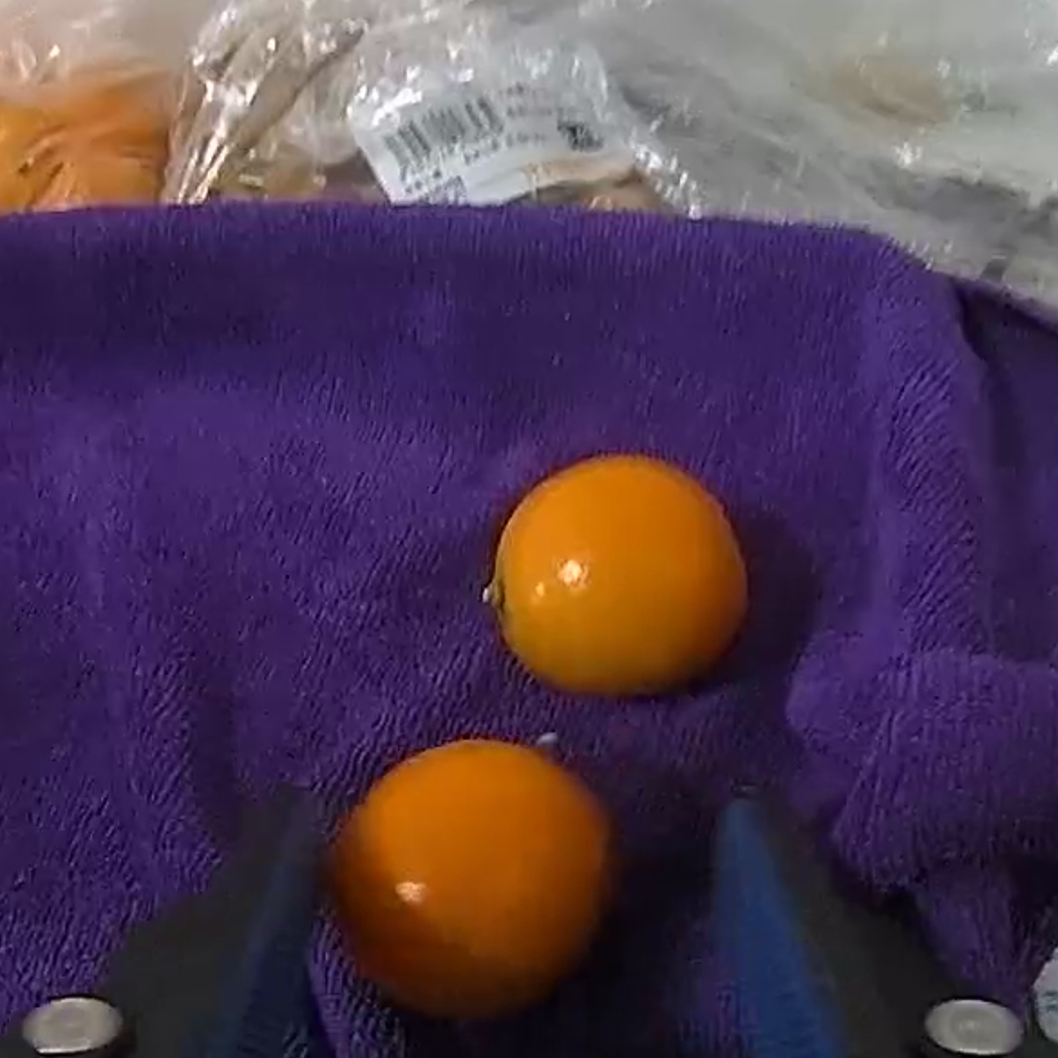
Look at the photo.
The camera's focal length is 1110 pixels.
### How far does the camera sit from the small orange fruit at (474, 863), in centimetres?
11.6 cm

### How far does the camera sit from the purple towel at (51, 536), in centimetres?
18.8 cm

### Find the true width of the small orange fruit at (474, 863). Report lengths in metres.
0.030 m

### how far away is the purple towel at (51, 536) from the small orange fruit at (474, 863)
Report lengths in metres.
0.113 m

